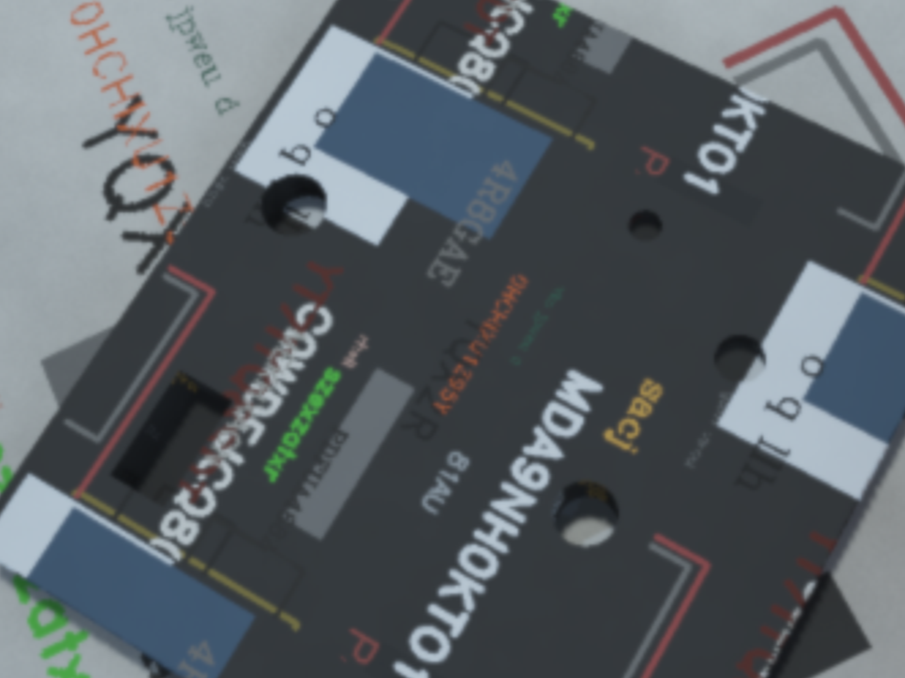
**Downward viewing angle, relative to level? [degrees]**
70 degrees.

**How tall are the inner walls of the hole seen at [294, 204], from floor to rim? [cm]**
1 centimeter.

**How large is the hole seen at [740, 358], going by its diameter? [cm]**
1 centimeter.

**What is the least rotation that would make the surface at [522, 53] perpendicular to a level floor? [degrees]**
90 degrees.

